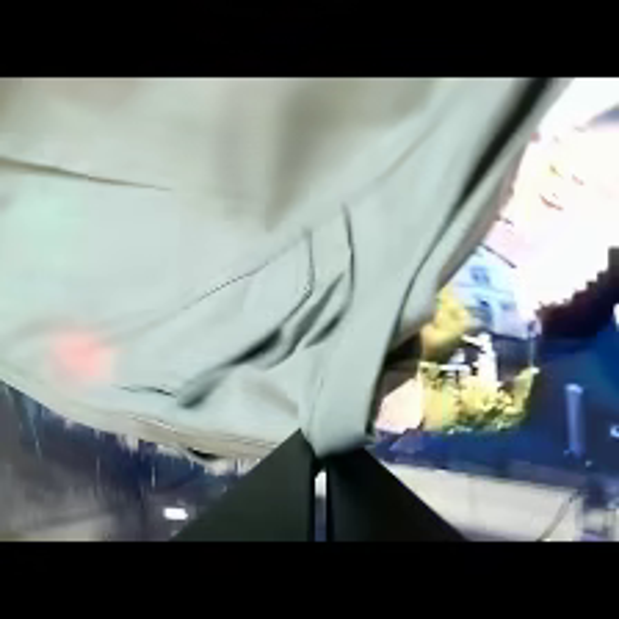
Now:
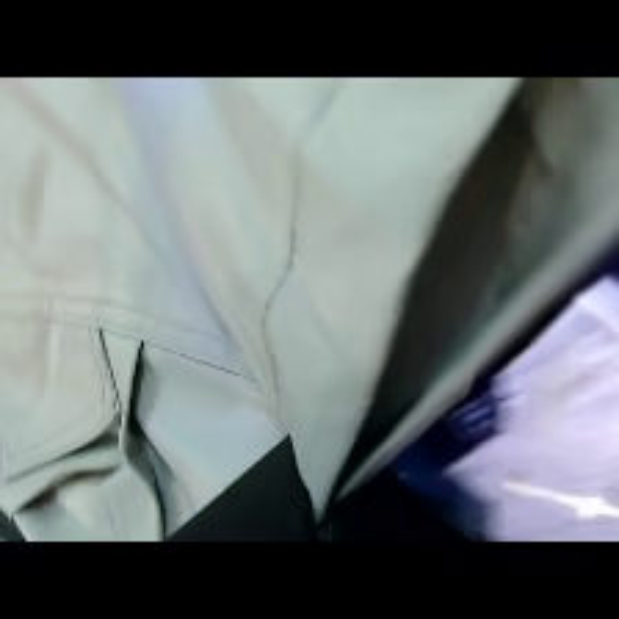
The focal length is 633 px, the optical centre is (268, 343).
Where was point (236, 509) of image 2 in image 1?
on the gripper
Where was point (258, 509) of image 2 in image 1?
on the gripper
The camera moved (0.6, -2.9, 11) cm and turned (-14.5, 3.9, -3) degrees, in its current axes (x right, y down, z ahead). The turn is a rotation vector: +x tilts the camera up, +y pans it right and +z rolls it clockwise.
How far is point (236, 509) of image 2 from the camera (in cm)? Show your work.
In image 1: it moves with the camera, so can't triangulate
Estimated depth: about 11.4 cm
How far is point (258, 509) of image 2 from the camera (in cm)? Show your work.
In image 1: it moves with the camera, so can't triangulate
Estimated depth: about 11.4 cm
